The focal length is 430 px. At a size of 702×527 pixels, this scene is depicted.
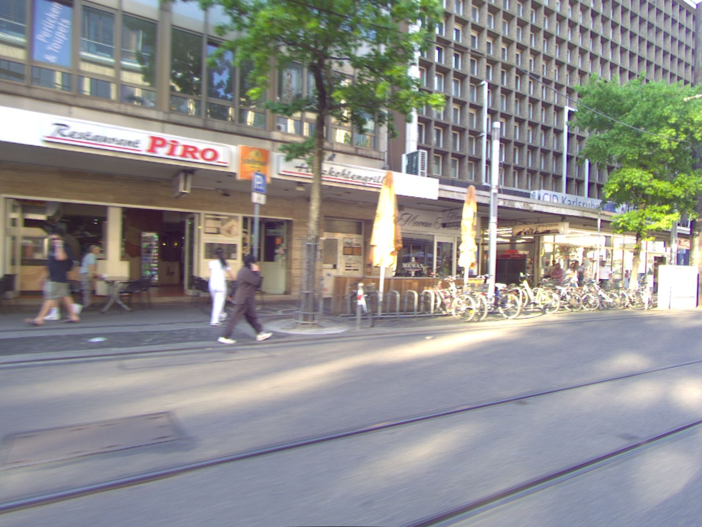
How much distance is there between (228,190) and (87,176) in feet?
11.7

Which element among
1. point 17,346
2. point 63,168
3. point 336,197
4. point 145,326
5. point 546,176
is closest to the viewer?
point 17,346

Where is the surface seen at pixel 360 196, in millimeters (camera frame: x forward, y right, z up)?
(14594, 334, 2152)

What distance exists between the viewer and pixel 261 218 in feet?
46.6

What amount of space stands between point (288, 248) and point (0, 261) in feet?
24.0

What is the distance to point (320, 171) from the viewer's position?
36.4ft

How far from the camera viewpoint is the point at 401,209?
1615 centimetres

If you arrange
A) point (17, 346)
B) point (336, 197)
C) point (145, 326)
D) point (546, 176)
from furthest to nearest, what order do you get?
point (546, 176), point (336, 197), point (145, 326), point (17, 346)

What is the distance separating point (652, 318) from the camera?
42.7 ft

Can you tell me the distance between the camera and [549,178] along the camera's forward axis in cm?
2122

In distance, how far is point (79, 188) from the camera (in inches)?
416

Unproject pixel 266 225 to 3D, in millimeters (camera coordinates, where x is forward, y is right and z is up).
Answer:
(14089, -2749, 1207)

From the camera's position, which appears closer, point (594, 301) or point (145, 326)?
point (145, 326)

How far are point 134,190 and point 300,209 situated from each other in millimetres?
4820

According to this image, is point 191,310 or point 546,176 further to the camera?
point 546,176

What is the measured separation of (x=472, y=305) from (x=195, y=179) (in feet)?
25.9

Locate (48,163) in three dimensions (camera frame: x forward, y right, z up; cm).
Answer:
(1020, -724, 230)

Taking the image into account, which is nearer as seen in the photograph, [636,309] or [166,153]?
[166,153]

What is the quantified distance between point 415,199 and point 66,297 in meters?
10.6

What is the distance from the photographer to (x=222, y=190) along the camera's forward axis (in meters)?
12.5

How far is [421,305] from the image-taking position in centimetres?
1230

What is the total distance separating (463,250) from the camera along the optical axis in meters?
12.5

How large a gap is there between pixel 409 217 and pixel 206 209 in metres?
7.50
